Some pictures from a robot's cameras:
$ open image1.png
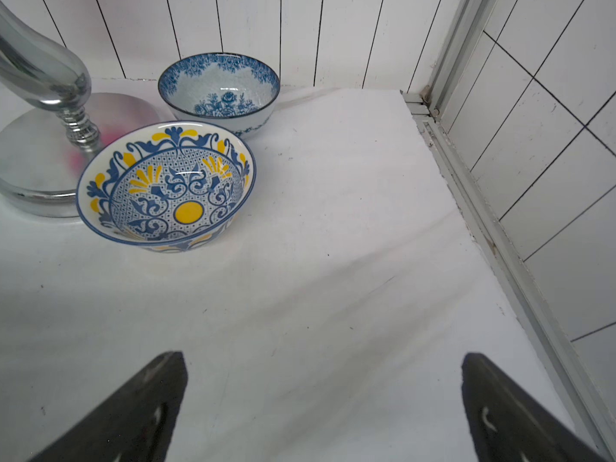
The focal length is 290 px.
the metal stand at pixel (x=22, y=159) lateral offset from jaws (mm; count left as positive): +265
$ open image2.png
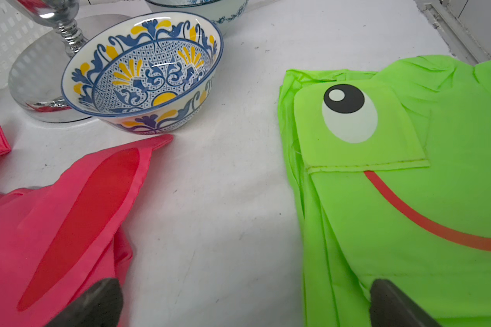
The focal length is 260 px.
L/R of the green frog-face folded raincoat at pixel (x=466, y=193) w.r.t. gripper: right
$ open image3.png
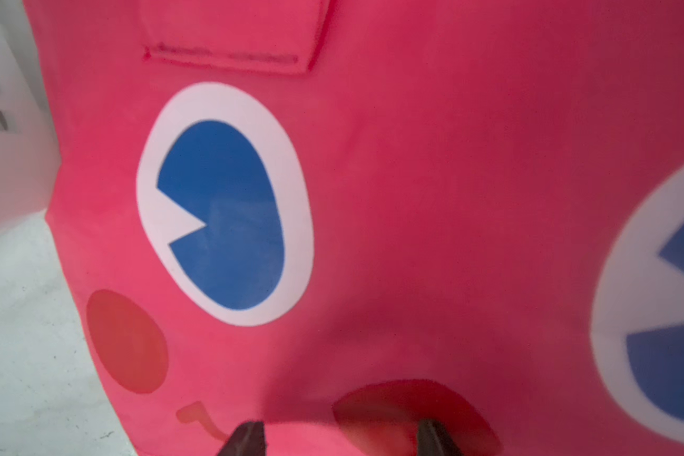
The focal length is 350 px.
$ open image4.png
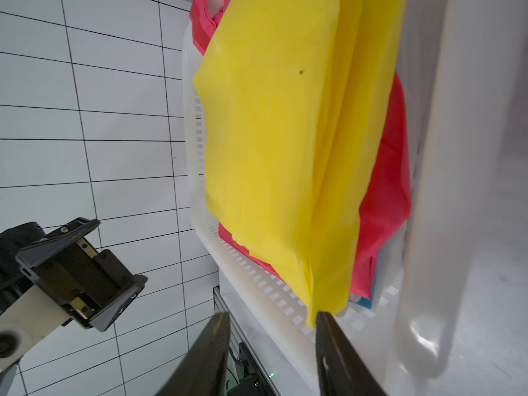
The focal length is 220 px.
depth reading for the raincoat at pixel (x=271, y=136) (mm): 128
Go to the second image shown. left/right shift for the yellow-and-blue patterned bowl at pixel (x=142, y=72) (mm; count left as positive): +100
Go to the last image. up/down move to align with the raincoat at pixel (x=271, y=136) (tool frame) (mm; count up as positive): +60
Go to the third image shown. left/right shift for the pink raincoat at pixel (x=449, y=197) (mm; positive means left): -21
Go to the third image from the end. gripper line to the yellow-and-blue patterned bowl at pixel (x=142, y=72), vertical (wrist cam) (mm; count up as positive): +35
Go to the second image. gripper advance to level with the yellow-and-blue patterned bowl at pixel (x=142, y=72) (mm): 185
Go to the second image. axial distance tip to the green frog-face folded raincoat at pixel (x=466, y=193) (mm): 60
